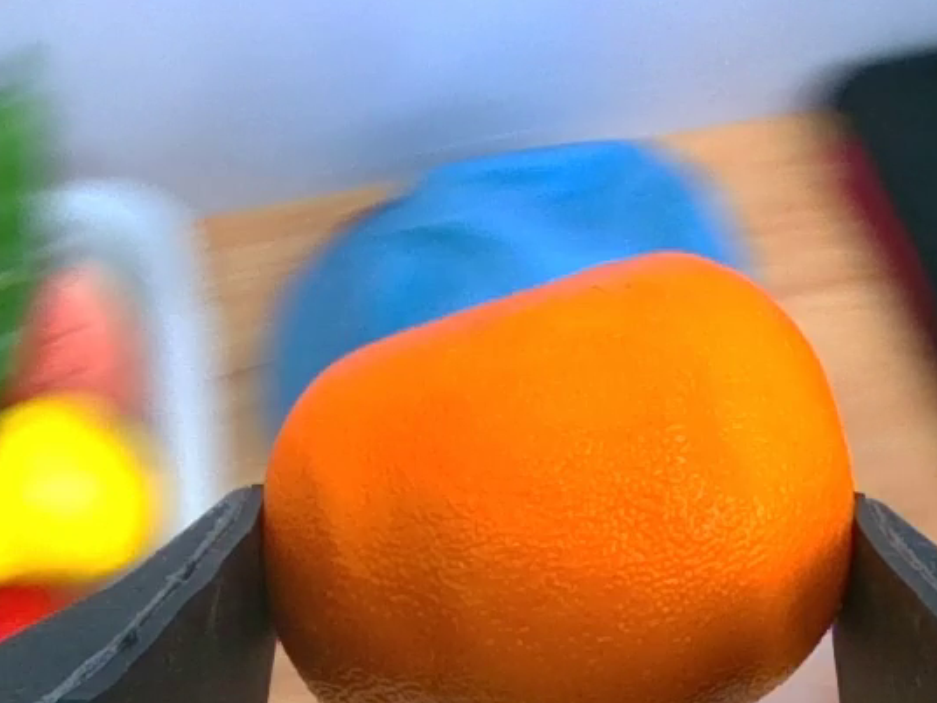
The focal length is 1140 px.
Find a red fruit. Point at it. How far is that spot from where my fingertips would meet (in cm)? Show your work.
Where the fingertips would meet: at (564, 528), depth ≈ 14.9 cm
Red fruit: at (76, 343), depth ≈ 43.9 cm
Forward = object depth − fingertip depth = 43.9 − 14.9 = 29.0 cm
Right of the fingertips ≈ -19.1 cm
Down from the fingertips ≈ -3.4 cm
Straight-line distance = √(forward² + right² + down²) = √(29.0² + (-19.1)² + (-3.4)²) = 34.9 cm
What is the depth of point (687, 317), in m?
0.124
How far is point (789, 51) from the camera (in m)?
0.621
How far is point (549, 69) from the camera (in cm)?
57.3
